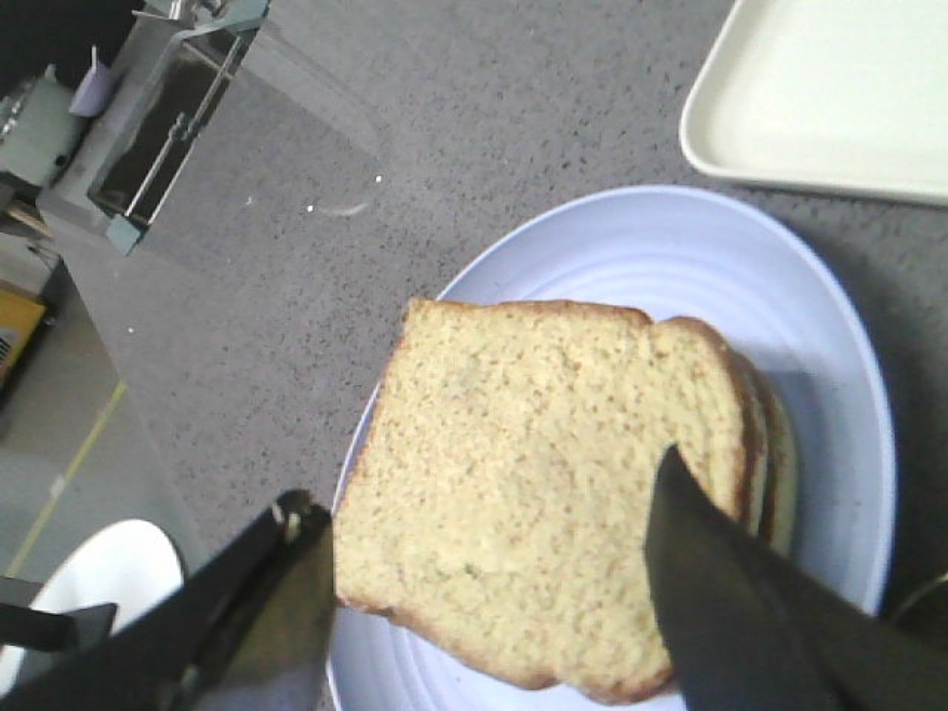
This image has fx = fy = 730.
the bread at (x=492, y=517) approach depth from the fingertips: 8.7 cm
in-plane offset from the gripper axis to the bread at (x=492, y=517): 0.3 cm to the right / 5.6 cm down
